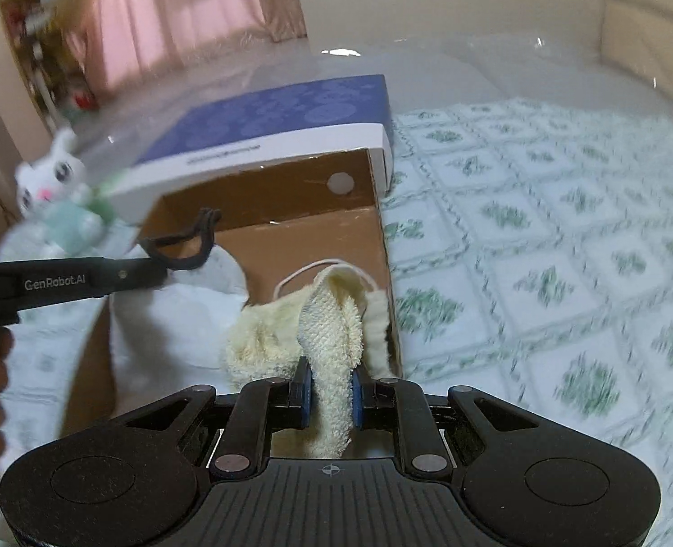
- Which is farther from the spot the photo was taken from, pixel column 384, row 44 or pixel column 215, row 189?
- The farther one is pixel column 384, row 44.
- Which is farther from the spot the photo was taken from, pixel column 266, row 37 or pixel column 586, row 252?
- The farther one is pixel column 266, row 37.
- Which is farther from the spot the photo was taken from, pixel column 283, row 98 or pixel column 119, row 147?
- The farther one is pixel column 119, row 147.
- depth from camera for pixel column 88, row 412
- About 18.7 centimeters.
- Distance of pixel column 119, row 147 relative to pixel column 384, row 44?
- About 84.2 centimeters.
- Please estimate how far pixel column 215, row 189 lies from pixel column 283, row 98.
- About 23.0 centimeters, straight-line.
